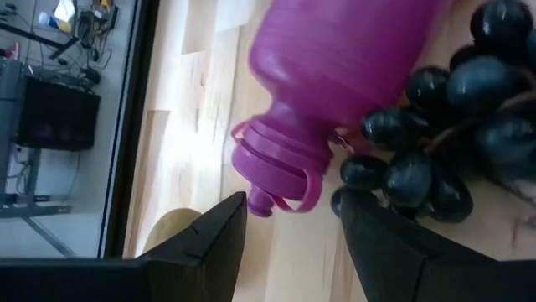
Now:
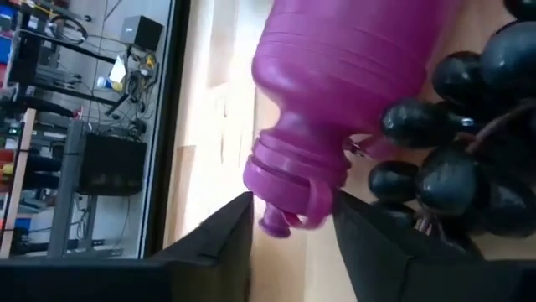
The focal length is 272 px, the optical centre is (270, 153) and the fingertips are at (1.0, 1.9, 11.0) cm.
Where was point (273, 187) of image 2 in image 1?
[262, 171]
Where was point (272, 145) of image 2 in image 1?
[263, 132]
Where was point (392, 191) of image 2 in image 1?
[362, 182]
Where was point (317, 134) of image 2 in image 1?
[306, 125]
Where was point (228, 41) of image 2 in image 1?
[210, 2]
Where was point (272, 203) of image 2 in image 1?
[259, 186]
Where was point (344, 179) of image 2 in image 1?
[326, 167]
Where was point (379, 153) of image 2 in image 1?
[358, 147]
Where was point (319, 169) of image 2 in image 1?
[306, 158]
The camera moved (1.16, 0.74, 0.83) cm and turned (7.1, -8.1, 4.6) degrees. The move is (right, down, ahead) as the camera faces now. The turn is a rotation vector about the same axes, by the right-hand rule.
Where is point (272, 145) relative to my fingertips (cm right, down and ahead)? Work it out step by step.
In image 1: (263, 132)
Lens distortion: small
Corrected for the turn = (263, 132) rotated by (-7.1, 8.1, -4.6) degrees = (301, 165)
Shift in x = 301 - 272 = 29 px
Pixels from centre = 301 - 270 = 31 px
Depth = (focal length * move right - pixels from centre * move ahead) / shift = (272 * 1.16 - 31 * 0.83) / 29 = (315.52 - 25.73) / 29 = 289.79 / 29 = 10.0 cm
Right of the camera = (x - centre x) * depth / focal length = (272 - 270) * 10.0 / 272 = 0.1 cm
Down from the camera = (y - centre y) * depth / focal length = (145 - 153) * 10.0 / 272 = -0.3 cm
Offset = (right, down, depth) - fingertips = (0.1, -0.3, 10.0) - (1.0, 1.9, 11.0) = (-0.9, -2.2, -1.0) cm
Between the fingers? no
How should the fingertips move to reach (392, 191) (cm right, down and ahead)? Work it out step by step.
In image 1: (362, 182)
Lens distortion: small
Corrected for the turn = (362, 182) rotated by (-7.1, 8.1, -4.6) degrees = (413, 210)
Shift in x = 413 - 392 = 21 px
Pixels from centre = 413 - 270 = 143 px
Depth = (focal length * move right - pixels from centre * move ahead) / shift = (272 * 1.16 - 143 * 0.83) / 21 = (315.52 - 118.69) / 21 = 196.83 / 21 = 9.4 cm
Right of the camera = (x - centre x) * depth / focal length = (392 - 270) * 9.4 / 272 = 4.2 cm
Down from the camera = (y - centre y) * depth / focal length = (191 - 153) * 9.4 / 272 = 1.3 cm
Offset = (right, down, depth) - fingertips = (4.2, 1.3, 9.4) - (1.0, 1.9, 11.0) = (3.2, -0.6, -1.6) cm
Between the fingers? maybe
